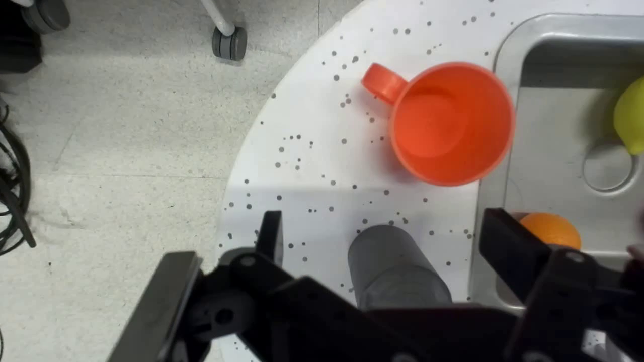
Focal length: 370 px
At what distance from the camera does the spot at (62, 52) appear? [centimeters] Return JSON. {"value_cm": 76.0}
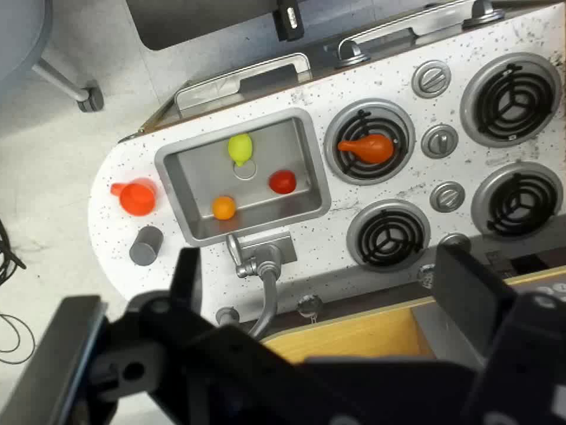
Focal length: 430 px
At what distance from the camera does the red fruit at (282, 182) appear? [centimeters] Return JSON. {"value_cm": 73.1}
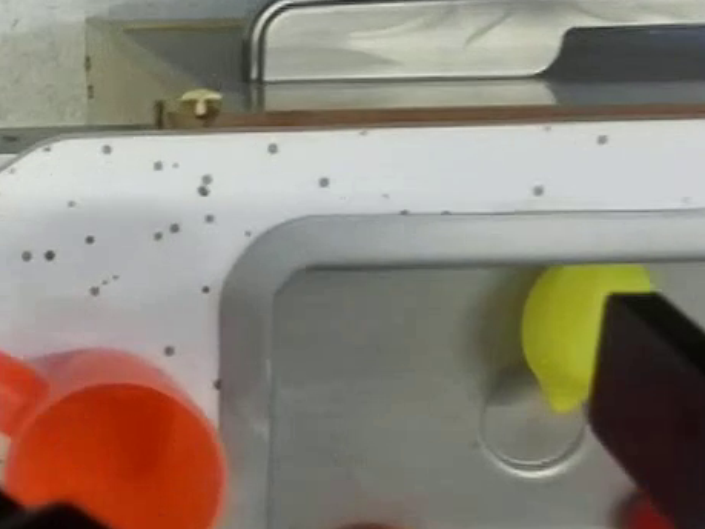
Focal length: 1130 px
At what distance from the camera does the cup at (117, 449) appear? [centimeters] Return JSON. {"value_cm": 27.8}
